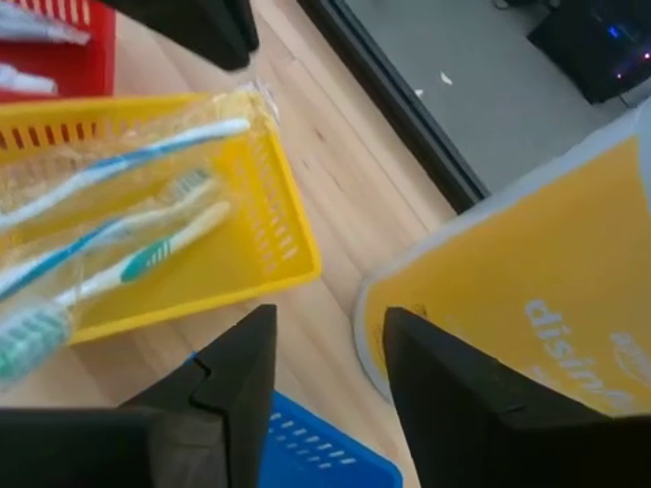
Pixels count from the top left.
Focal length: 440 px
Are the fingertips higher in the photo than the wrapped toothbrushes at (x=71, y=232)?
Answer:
No
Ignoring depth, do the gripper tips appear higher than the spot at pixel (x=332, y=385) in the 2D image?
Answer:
Yes
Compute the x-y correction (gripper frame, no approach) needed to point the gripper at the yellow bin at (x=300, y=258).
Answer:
Left by 1.0 centimetres, down by 3.2 centimetres
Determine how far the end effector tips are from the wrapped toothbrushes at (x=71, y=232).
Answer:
Roughly 13.9 centimetres
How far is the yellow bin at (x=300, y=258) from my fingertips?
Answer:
Roughly 12.4 centimetres
